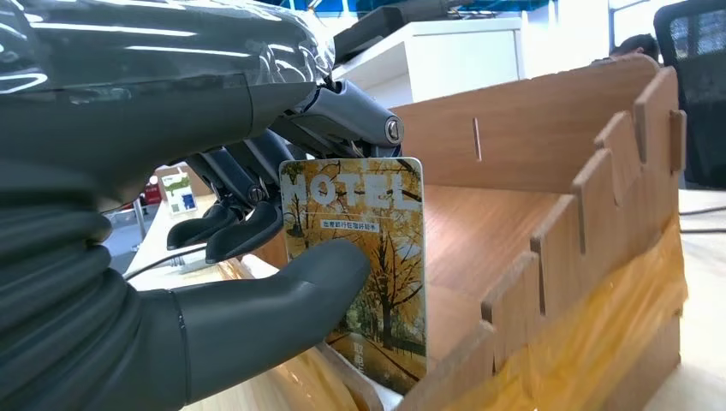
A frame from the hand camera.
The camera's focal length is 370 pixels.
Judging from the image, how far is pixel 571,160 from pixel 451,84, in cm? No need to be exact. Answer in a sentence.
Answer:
A straight line from pixel 571,160 to pixel 451,84 would be 30 centimetres long.
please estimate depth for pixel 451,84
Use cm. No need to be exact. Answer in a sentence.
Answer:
Looking through the camera, pixel 451,84 is about 46 centimetres away.
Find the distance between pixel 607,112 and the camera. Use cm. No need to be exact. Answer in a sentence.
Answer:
From the lens, pixel 607,112 is about 17 centimetres away.
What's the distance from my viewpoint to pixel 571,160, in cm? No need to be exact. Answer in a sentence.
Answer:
The distance between the camera and pixel 571,160 comes out to 19 centimetres.
